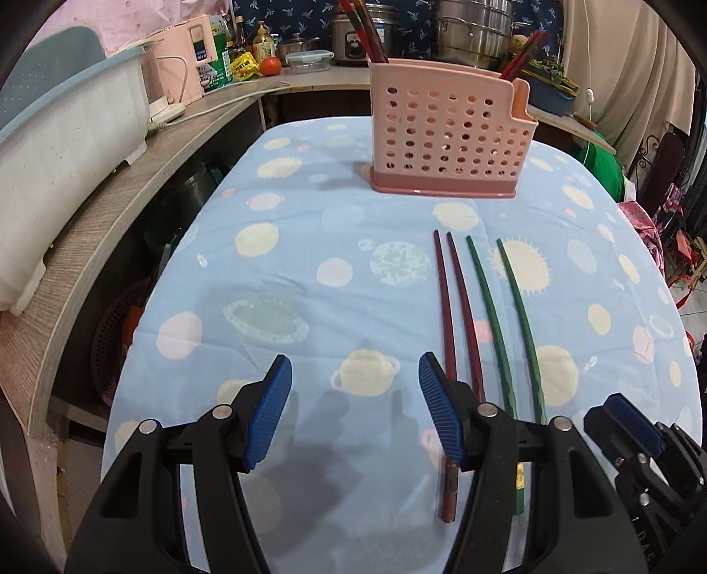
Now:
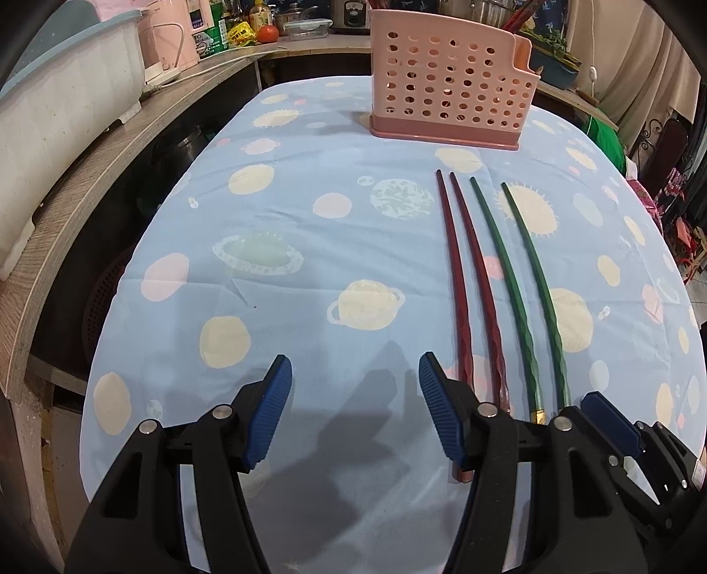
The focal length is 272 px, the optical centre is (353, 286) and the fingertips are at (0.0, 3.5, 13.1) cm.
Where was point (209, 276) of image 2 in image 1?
[221, 339]
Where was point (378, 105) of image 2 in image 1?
[378, 161]
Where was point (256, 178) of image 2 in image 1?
[261, 239]
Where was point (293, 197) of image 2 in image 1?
[297, 262]
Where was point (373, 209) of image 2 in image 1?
[372, 277]
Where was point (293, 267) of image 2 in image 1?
[299, 336]
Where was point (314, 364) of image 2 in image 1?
[317, 421]
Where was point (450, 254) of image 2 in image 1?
[443, 321]
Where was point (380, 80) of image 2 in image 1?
[380, 136]
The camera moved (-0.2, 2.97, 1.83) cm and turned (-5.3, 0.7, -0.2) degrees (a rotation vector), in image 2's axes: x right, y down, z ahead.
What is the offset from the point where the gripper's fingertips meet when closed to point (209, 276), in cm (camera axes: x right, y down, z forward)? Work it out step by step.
Match in image 1: (221, 339)
Lens distortion: too large to triangulate
Depth ~ 17.0 cm
Right of the camera ~ -10.0 cm
Down from the camera ~ -0.7 cm
Offset = (right, down, depth) - fingertips = (-10.0, -0.7, 17.0) - (0.0, 3.5, 13.1) = (-10.0, -4.2, 3.9) cm
Between the fingers? no
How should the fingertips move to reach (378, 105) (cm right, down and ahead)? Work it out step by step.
Match in image 1: (378, 161)
Lens distortion: too large to triangulate
Depth ~ 23.3 cm
Right of the camera ~ 2.6 cm
Down from the camera ~ -18.6 cm
Offset = (right, down, depth) - fingertips = (2.6, -18.6, 23.3) - (0.0, 3.5, 13.1) = (2.6, -22.1, 10.2) cm
Between the fingers? no
